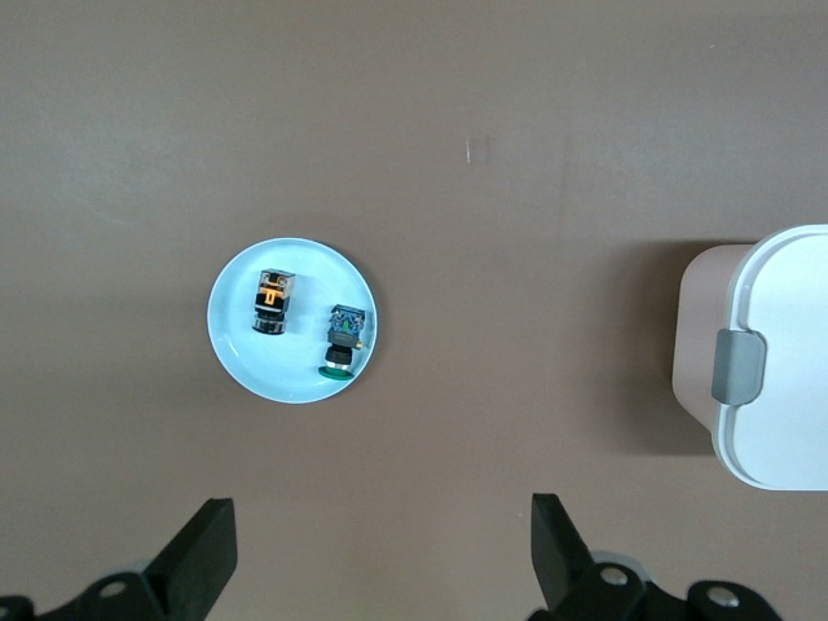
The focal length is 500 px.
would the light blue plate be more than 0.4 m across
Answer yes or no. No
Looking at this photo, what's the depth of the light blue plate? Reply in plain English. Somewhere near 0.576 m.
